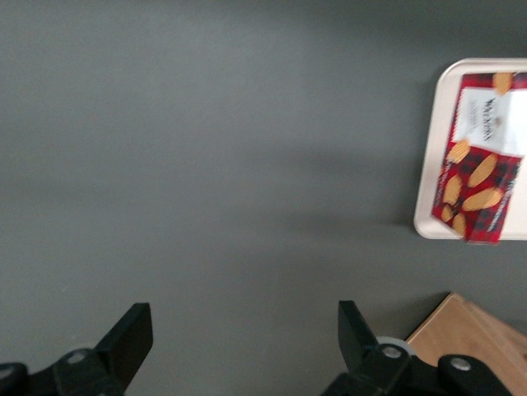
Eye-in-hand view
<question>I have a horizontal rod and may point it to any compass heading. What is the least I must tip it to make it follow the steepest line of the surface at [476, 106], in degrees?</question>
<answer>around 88 degrees</answer>
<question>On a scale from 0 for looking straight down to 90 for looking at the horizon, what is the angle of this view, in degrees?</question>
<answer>around 19 degrees</answer>
